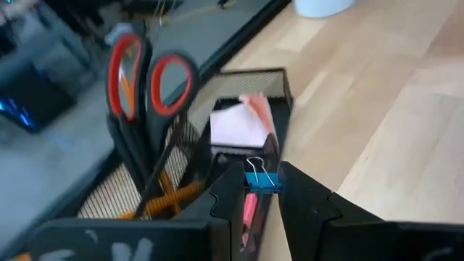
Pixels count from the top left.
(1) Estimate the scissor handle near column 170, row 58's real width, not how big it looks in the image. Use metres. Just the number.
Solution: 0.038
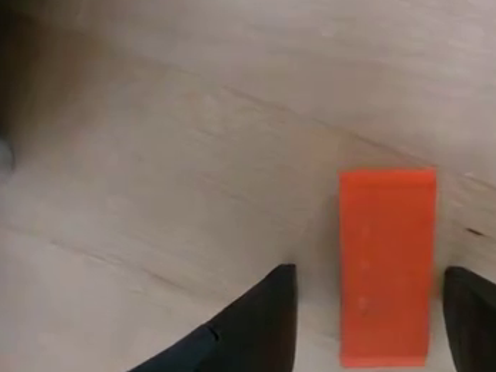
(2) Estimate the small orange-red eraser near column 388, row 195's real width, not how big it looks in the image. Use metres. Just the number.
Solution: 0.020
